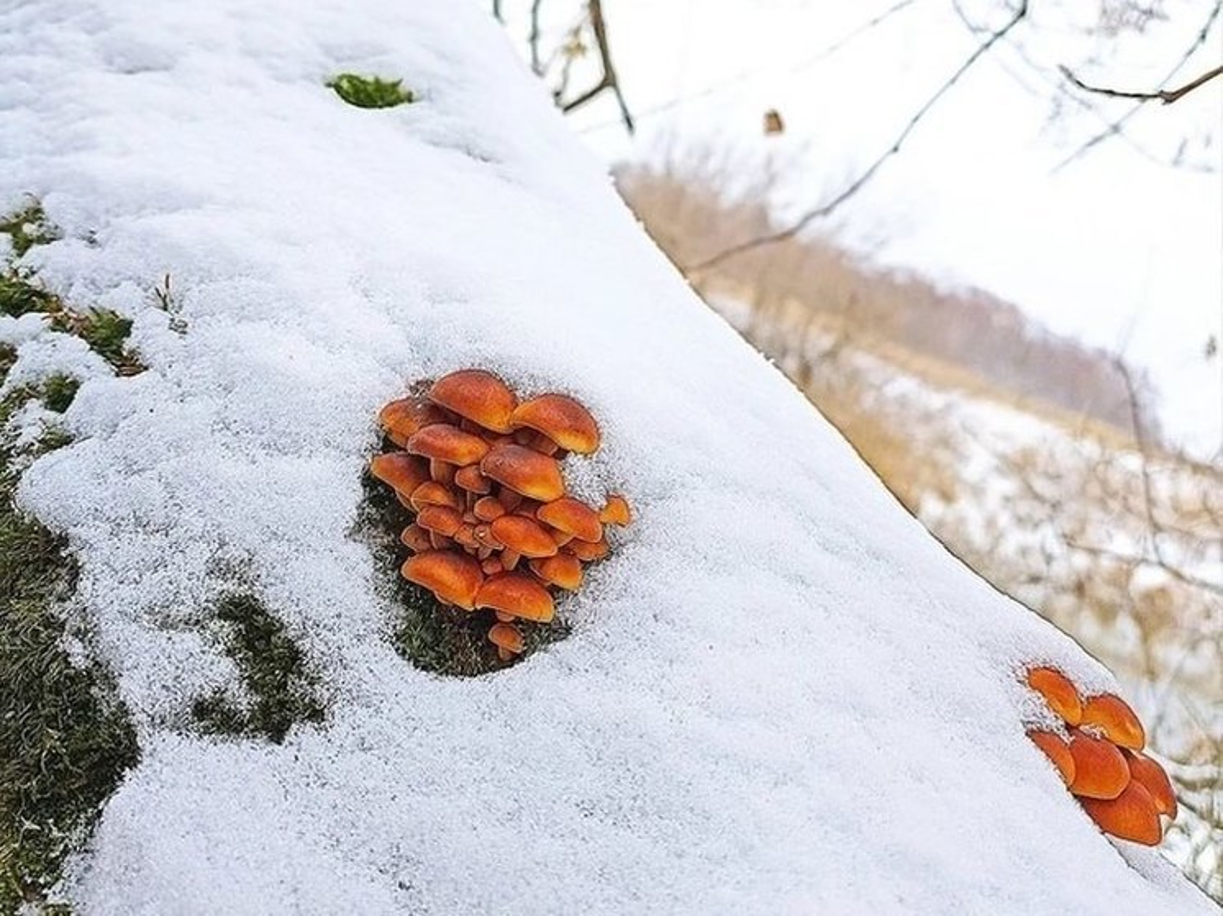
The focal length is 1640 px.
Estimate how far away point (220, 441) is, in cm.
77.2
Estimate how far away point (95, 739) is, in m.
0.702
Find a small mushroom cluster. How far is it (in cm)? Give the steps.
Pixel: (492, 497)
Endpoints: (446, 376), (541, 621)
Size in pixels = sqrt((541 - 446)^2 + (621 - 376)^2) = 263 px
Physical size ≈ 11.9 cm
Depth = focal length * physical size / size in pixels = 1640 * 11.9 / 263 = 74.2 cm
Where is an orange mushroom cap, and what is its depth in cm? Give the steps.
Pixel: (559, 421)
Endpoints: (518, 407), (597, 436)
Size in pixels = sqrt((597 - 518)^2 + (436 - 407)^2) = 84 px
Physical size ≈ 3.8 cm
Depth = focal length * physical size / size in pixels = 1640 * 3.8 / 84 = 74.2 cm
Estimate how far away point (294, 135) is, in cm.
94.9
